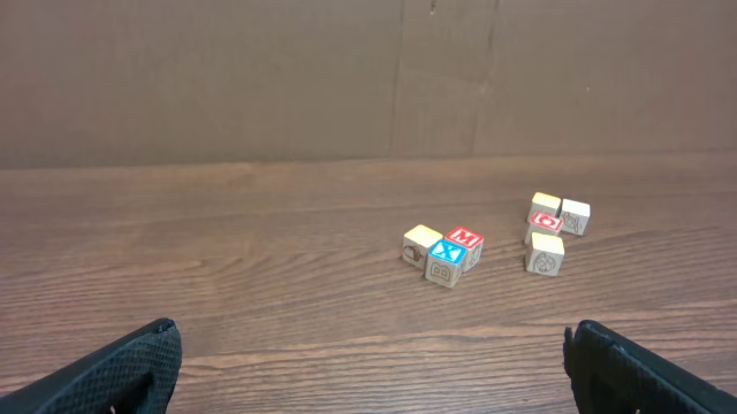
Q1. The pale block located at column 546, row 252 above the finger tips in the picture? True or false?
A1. true

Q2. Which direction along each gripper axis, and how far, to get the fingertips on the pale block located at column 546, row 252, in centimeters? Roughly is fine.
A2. right: 17 centimeters / down: 13 centimeters / forward: 24 centimeters

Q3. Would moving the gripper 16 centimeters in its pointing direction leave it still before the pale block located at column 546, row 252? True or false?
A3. true

